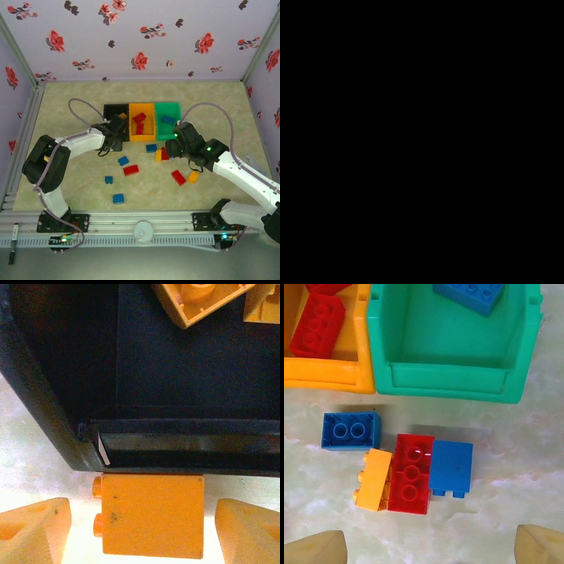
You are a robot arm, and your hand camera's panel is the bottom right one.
Q1. If the hand keeps moving straight where it points, how far until the fingertips are level with the red brick at <411, 473>? (in inches)
A1. ~5.1 inches

Q2. How far is the orange bin at <300, 373> from the fingertips, broken down into sideways, up-down and forward-back? (in inches)
A2. left by 4.4 inches / up by 0.6 inches / forward by 6.9 inches

Q3. Looking at the image, how far left or right of the fingertips is the red brick at <411, 473>? (in inches)
A3. left by 0.5 inches

Q4. Looking at the gripper, is the blue brick at <450, 467> off to its left or its right?
A4. right

Q5. Give the lateral move that would center the gripper on the yellow brick at <373, 479>. (in inches)
A5. left by 1.7 inches

